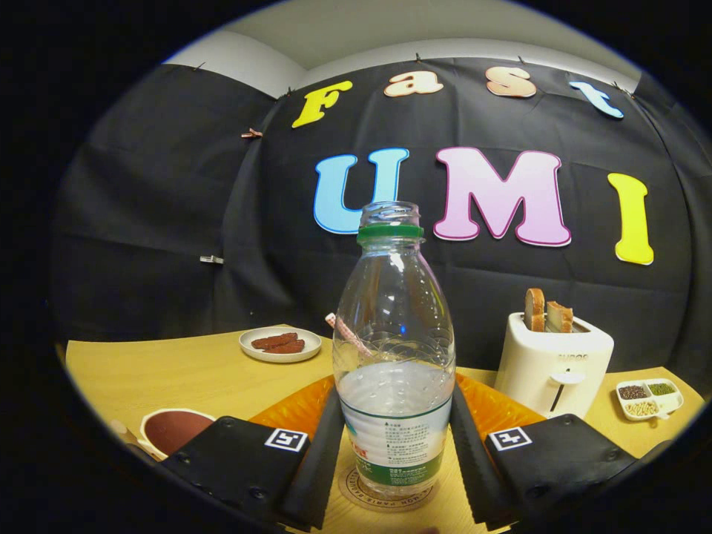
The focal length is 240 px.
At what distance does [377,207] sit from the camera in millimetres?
106

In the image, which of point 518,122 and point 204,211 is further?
point 204,211

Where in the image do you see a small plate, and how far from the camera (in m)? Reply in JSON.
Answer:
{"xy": [280, 344], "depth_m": 0.525}

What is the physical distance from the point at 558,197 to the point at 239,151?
54.03 inches

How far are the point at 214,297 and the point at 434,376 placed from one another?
1133mm

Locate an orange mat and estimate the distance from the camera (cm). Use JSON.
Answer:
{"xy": [296, 408], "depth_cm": 9.4}

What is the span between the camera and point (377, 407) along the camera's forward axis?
84 mm

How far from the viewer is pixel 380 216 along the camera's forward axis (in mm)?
104

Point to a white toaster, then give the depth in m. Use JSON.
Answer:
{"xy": [555, 363], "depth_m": 0.152}

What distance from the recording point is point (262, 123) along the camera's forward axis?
43.70 inches

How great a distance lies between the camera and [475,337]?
495 millimetres

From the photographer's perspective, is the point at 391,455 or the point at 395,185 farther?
the point at 395,185

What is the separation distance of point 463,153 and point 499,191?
0.532 ft

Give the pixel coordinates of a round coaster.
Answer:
(363,495)

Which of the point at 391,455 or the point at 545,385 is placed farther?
the point at 545,385

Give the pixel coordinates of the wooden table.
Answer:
(162, 370)

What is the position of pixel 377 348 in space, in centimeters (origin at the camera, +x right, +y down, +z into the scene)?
(0.8, 3.7, 9.1)

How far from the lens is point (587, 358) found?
13.3cm

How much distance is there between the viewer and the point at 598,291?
0.341m

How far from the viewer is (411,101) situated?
648 millimetres

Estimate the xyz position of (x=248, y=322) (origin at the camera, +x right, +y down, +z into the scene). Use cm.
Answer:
(-47.7, 26.5, 96.7)

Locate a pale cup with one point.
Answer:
(173, 430)

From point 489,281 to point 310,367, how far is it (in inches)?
17.39
